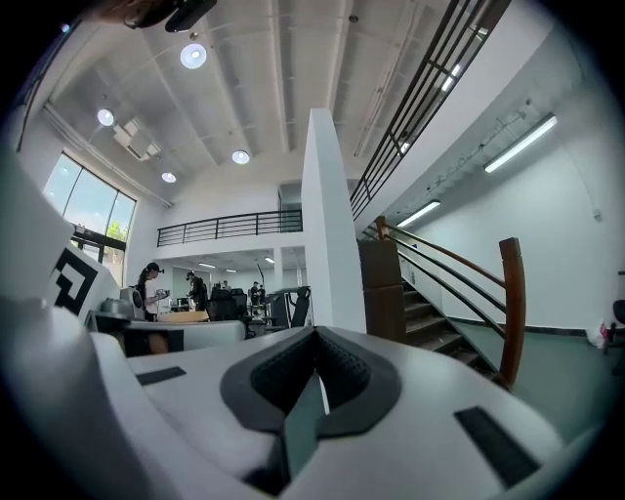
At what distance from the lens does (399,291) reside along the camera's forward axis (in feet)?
1.358

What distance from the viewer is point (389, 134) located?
6.918 ft

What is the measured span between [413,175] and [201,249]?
6.301 m

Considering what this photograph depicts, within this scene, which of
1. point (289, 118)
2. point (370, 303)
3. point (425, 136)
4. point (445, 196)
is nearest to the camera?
point (370, 303)

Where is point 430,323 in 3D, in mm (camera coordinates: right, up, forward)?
(1260, -750, 1267)

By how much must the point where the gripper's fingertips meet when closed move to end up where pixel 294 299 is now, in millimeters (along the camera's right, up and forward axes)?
(-383, -843, 2759)

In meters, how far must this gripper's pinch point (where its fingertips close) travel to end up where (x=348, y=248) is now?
0.341

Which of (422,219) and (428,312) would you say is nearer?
(428,312)

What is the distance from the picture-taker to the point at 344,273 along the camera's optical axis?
16.17 inches

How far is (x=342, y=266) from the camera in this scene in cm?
41.5

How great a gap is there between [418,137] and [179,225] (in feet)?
25.981

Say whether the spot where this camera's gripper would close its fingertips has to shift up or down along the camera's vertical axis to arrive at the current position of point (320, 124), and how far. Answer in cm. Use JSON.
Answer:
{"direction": "up", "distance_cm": 64.1}

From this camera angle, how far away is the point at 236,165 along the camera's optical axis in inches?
214.09

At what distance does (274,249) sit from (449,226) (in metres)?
4.726

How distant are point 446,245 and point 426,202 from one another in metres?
1.007

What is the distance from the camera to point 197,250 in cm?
461.8

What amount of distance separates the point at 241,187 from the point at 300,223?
291.9 centimetres

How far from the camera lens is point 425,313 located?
1.463 metres

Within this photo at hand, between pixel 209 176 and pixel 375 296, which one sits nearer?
pixel 375 296

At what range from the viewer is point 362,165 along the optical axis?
550.6cm

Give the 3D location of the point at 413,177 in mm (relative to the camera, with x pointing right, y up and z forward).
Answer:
(1387, 1079, 1685)

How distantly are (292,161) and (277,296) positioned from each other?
5496mm

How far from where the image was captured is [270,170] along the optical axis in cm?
547.0

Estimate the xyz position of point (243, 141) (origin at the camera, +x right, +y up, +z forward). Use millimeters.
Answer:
(-2588, 4188, 4338)

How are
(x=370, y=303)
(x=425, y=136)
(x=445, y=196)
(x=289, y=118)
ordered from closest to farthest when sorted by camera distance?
(x=370, y=303) → (x=425, y=136) → (x=445, y=196) → (x=289, y=118)

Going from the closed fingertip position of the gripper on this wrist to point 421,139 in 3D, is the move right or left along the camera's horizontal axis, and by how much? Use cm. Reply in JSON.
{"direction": "right", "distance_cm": 137.7}

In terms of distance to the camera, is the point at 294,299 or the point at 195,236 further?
the point at 195,236
